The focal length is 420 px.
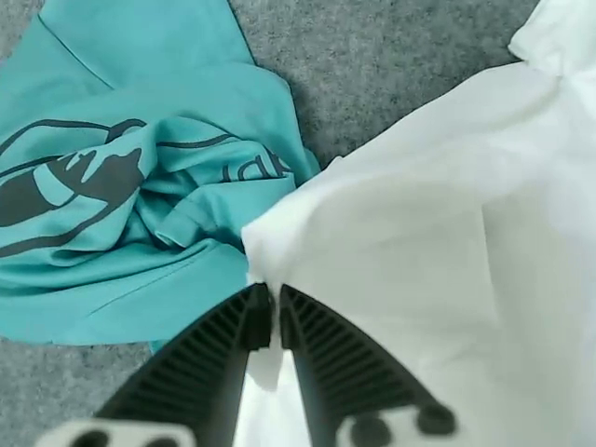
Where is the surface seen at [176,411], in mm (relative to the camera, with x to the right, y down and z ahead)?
(-22, 37, 84)

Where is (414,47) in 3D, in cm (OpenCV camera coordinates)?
(5.5, -7.6, 18.6)

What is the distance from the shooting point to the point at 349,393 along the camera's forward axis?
0.09 m

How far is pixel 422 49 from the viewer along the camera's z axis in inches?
7.33

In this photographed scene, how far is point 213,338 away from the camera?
10.7cm

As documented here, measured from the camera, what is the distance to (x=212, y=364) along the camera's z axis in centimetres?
9.8

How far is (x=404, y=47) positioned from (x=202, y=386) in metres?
0.16

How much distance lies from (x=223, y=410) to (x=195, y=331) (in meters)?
0.02

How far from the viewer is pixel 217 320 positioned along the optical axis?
0.11 meters

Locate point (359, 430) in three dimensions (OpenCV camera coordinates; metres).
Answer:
(0.012, 0.036, 0.074)

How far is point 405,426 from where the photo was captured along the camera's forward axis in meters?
0.07

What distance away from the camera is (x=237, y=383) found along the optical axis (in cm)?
10.4

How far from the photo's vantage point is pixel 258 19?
0.621ft

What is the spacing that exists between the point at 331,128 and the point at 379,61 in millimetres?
35

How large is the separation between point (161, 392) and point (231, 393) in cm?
1.7

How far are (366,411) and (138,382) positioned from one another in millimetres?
47

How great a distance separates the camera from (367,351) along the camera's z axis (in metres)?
0.10
